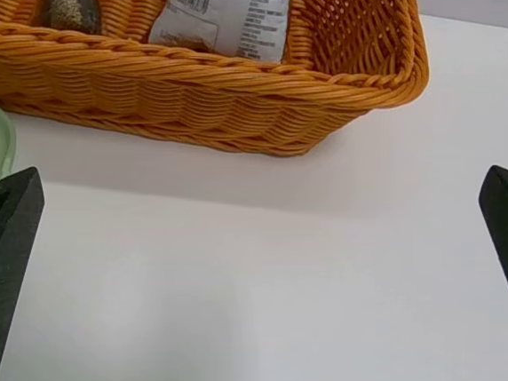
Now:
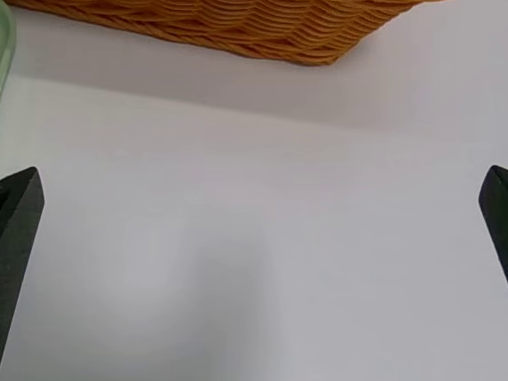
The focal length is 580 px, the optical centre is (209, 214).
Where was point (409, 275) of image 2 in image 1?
[382, 354]
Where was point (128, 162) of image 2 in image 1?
[119, 257]
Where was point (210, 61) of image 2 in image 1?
[193, 157]
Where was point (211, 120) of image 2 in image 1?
[195, 213]
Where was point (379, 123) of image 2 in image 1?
[350, 209]
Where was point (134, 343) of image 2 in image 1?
out of view
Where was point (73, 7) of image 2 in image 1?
[67, 113]
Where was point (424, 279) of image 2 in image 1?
[395, 357]
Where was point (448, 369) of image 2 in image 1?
out of view
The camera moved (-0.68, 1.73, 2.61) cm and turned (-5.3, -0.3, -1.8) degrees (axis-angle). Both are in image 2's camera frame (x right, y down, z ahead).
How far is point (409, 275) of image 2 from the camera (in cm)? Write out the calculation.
In image 1: (382, 354)
Lens distortion: small
With the camera's turn undone = (382, 354) rotated by (5.3, 0.3, 1.8) degrees = (379, 304)
Disparity in x = 379 - 409 = -30 px
Pixels from centre = 379 - 209 = 170 px
Depth = (focal length · move right - pixels from centre · move ahead) / disparity = (580 · (-0.68) - 170 · 2.61) / (-30) = (-394.4 - 443.7) / (-30) = -838.1 / (-30) = 27.9 cm
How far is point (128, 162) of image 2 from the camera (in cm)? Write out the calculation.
In image 1: (119, 257)
Lens distortion: small
With the camera's turn undone = (119, 257) rotated by (5.3, 0.3, 1.8) degrees = (122, 200)
Disparity in y = 200 - 162 = 38 px
Pixels from centre = 200 - 214 = -14 px
Depth = (focal length · move down - pixels from centre · move ahead) / disparity = (580 · 1.73 - (-14) · 2.61) / 38 = (1003.4 - (-36.54)) / 38 = 1039.94 / 38 = 27.4 cm
